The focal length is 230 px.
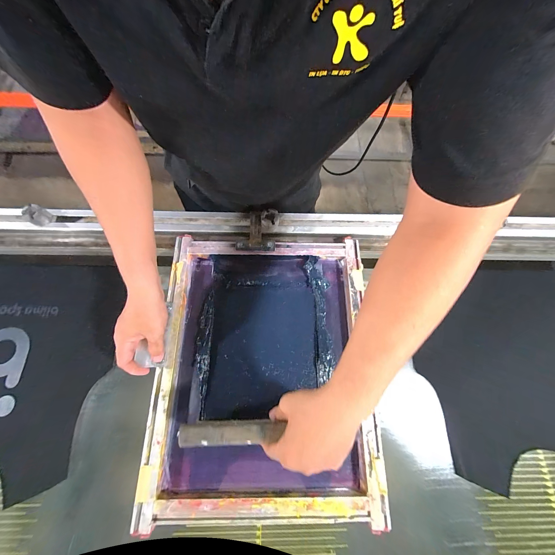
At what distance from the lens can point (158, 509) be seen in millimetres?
361

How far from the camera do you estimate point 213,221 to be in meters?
0.549

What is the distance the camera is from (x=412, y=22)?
0.158 metres

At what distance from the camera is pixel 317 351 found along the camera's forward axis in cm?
46.1

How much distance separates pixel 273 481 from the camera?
389mm

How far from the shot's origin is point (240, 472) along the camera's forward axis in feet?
1.297

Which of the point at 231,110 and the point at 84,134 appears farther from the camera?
the point at 84,134

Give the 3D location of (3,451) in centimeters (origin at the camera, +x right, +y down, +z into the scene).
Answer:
(-46.8, 29.7, 39.8)

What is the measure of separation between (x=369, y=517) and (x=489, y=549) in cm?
21.7

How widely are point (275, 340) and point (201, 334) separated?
0.148 m

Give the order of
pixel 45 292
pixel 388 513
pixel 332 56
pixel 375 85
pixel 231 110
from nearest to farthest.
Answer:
1. pixel 332 56
2. pixel 375 85
3. pixel 231 110
4. pixel 388 513
5. pixel 45 292

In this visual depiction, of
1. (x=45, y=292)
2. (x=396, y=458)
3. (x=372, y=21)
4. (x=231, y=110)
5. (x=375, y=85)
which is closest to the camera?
(x=372, y=21)

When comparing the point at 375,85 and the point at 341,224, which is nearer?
the point at 375,85

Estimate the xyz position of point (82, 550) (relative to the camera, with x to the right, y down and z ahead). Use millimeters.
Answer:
(-700, 981, 837)

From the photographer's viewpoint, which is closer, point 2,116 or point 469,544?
point 469,544

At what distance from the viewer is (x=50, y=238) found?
0.534m

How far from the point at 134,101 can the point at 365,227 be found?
0.473 metres

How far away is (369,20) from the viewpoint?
6.26 inches

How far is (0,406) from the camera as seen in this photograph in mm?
417

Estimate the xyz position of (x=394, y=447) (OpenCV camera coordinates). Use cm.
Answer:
(22.7, 32.9, 45.0)

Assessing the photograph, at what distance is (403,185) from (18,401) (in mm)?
1958

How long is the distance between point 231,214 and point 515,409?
0.730 m

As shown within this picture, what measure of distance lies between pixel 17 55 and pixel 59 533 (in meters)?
1.323
